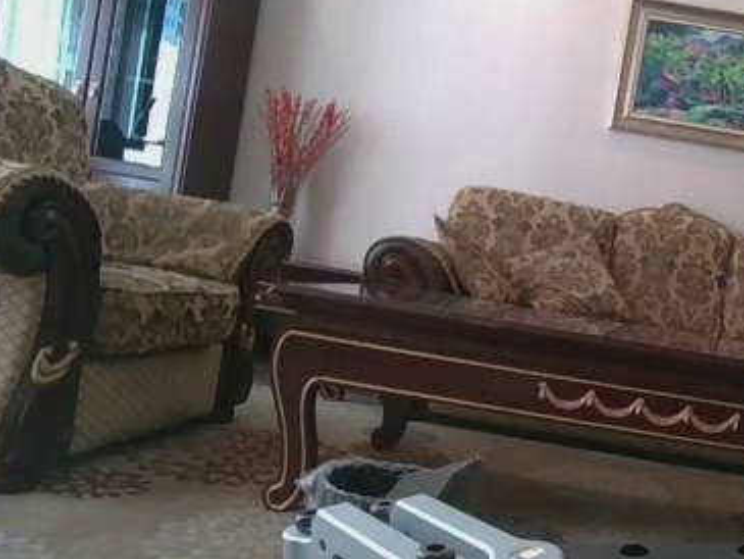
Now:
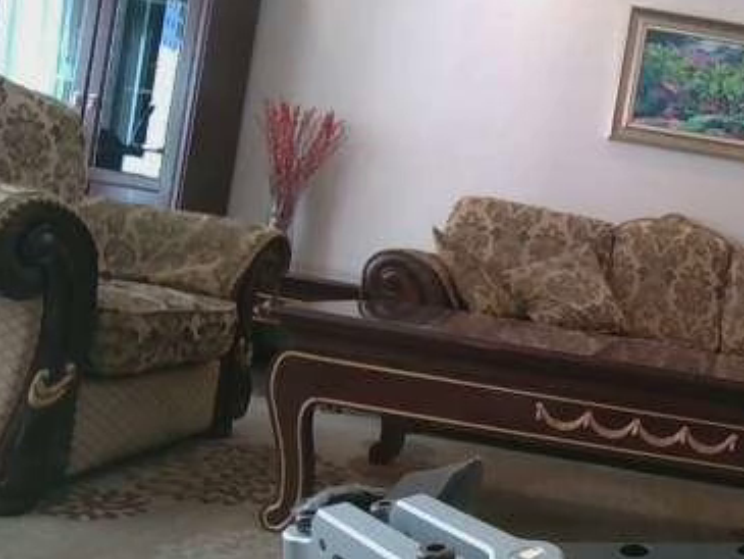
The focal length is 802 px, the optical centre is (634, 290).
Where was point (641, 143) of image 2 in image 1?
[642, 134]
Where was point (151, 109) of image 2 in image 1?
[152, 101]
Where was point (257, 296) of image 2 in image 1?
[259, 284]
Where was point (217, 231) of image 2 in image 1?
[219, 216]
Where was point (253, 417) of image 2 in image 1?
[255, 403]
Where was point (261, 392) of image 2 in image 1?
[263, 378]
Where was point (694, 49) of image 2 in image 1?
[695, 40]
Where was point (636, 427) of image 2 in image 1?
[640, 406]
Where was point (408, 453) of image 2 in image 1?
[410, 440]
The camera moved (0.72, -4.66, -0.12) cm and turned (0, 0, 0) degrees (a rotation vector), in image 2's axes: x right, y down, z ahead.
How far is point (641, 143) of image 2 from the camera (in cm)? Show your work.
Match in image 1: (642, 134)
Lens distortion: small
Without the rotation = (642, 134) rotated by (0, 0, 0) degrees = (642, 134)
Disparity in y = 134 − 143 = -9 px, too small to triangulate
Depth by eye ≈ 385.6 cm
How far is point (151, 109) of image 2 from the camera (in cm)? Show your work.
Match in image 1: (152, 101)
Lens distortion: small
Without the rotation = (152, 101) rotated by (0, 0, 0) degrees = (152, 101)
Disparity in y = 101 − 109 = -8 px, too small to triangulate
Depth by eye ≈ 356.3 cm
